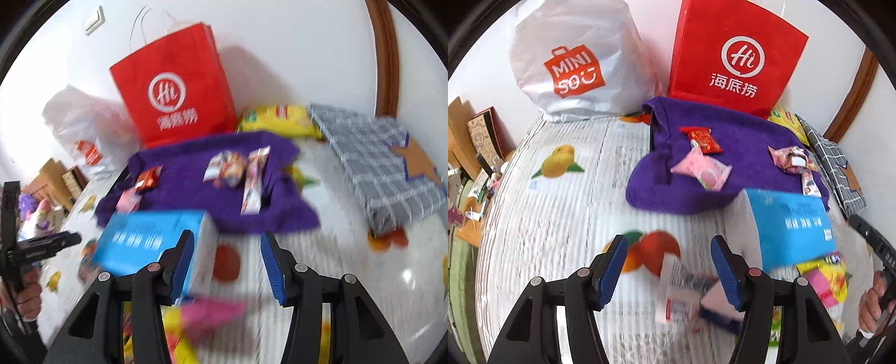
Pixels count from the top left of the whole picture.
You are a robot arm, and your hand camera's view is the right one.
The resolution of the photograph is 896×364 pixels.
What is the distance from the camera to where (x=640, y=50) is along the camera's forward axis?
0.205 meters

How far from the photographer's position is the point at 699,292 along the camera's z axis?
0.131 m

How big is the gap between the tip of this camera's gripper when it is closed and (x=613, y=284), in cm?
6.0

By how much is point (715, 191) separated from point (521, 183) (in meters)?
0.268

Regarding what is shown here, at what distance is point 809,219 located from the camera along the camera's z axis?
5.95 inches

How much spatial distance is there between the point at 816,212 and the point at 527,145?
1.529 ft

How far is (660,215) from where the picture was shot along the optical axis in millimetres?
195

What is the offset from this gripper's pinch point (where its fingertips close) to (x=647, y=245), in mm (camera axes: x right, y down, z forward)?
(-23, 18, 45)

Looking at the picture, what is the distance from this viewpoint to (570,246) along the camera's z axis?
15.8 cm

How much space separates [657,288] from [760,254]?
0.102 meters

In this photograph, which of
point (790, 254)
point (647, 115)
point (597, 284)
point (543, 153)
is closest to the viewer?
point (597, 284)

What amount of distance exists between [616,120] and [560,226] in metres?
0.207

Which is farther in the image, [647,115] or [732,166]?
[647,115]

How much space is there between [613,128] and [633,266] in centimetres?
22.0

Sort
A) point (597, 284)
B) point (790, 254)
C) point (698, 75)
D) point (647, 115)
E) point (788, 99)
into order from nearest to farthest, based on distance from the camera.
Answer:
point (597, 284)
point (790, 254)
point (698, 75)
point (647, 115)
point (788, 99)

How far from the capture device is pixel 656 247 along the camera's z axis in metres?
0.175

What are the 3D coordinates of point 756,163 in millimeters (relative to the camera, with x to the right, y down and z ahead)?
(154, -54, 272)

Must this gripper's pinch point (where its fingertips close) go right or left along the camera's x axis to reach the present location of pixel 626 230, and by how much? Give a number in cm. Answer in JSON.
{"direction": "left", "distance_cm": 4.6}

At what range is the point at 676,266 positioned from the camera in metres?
0.141

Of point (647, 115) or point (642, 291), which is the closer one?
point (642, 291)

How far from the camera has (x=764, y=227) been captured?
0.458ft

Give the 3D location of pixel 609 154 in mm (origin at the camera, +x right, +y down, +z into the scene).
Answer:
(-86, -57, 233)

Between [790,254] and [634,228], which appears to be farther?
[634,228]

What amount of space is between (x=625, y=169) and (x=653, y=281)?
0.473ft

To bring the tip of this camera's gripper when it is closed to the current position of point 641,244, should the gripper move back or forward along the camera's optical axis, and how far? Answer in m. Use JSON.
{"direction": "forward", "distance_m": 0.044}

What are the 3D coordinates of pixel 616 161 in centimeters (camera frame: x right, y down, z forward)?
(-7.4, -4.5, 22.8)

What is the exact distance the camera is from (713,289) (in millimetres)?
133
